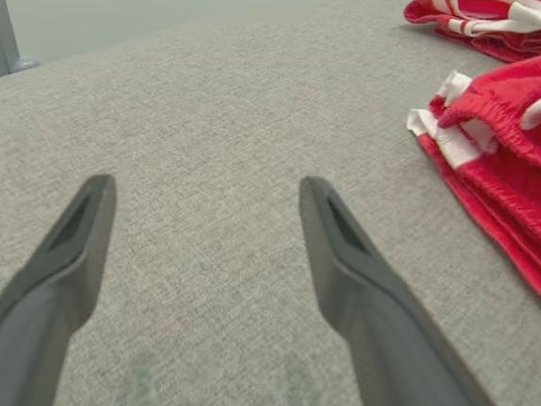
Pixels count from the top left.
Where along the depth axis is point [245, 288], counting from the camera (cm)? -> 16.6 centimetres.
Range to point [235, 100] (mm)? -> 262 millimetres.
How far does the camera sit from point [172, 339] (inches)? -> 5.8 inches.
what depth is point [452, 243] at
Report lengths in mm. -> 196 millimetres.
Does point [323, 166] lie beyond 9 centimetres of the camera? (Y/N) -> Y.
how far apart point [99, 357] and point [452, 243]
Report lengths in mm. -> 139 millimetres.
